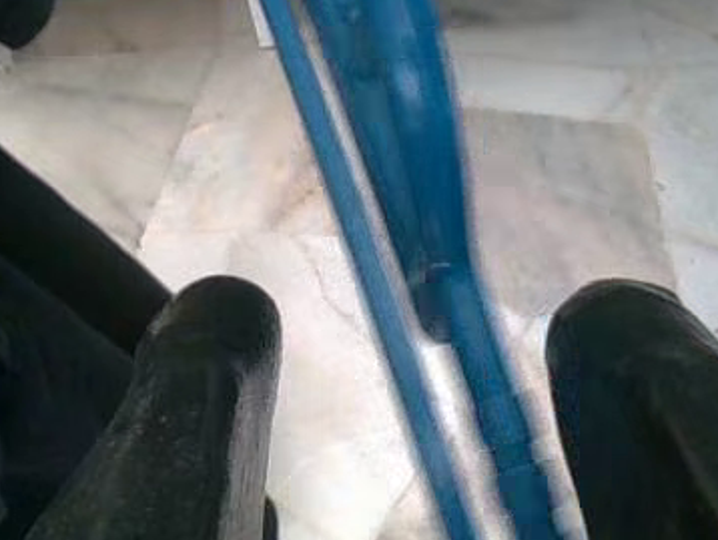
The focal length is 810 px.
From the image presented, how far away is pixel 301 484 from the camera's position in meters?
0.781

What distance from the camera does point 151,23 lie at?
1.026 meters

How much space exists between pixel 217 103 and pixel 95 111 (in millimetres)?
149

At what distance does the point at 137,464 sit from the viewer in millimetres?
64

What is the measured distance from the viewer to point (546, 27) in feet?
3.247

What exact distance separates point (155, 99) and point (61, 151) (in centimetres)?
12.7

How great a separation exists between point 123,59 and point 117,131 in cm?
10.7

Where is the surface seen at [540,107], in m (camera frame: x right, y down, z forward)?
(0.212, -0.189, 0.945)

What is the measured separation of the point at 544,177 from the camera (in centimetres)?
90.7

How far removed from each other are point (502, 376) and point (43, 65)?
1.026 metres

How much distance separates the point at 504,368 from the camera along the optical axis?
0.107 m

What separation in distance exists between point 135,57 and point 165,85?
0.061 meters

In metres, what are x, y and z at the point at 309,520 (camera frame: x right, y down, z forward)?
(-0.047, 0.241, 0.766)

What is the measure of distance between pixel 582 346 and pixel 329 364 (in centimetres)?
74.8

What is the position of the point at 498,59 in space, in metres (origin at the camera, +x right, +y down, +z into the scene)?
(0.168, -0.253, 0.975)

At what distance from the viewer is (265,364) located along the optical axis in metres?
0.100

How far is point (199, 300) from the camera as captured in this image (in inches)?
4.05

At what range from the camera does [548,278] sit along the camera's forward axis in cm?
85.7
